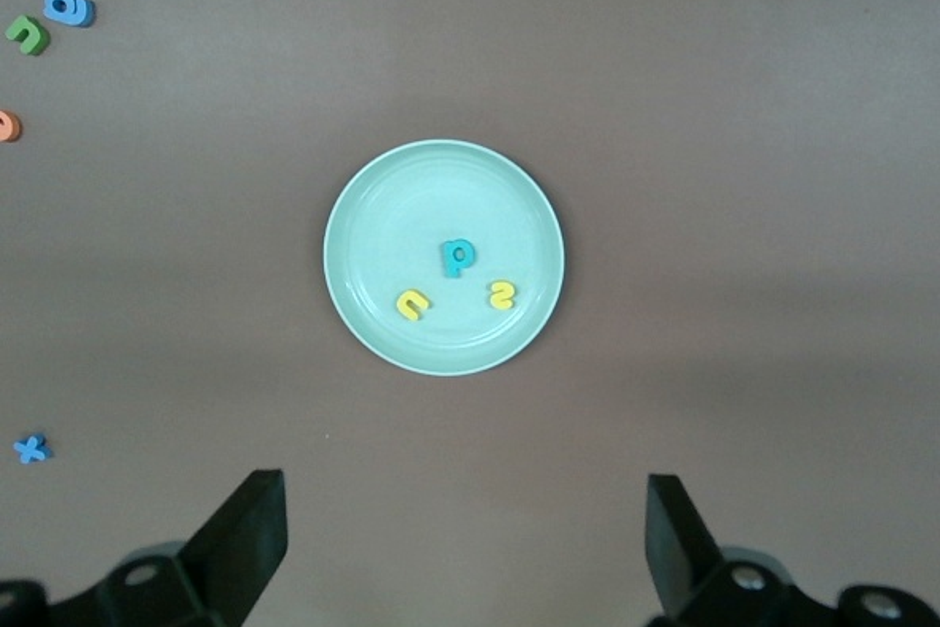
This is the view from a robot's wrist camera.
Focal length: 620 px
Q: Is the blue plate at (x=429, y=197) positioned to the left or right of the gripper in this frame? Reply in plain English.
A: Looks like left.
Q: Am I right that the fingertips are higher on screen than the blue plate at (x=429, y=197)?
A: No.
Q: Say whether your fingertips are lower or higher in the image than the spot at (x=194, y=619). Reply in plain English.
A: The fingertips are higher in the image.
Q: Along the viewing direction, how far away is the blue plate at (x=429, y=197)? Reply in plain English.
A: Estimated at 0.52 m.
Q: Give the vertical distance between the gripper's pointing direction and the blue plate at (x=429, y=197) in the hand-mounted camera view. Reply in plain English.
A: I'd say 0.07 m up.
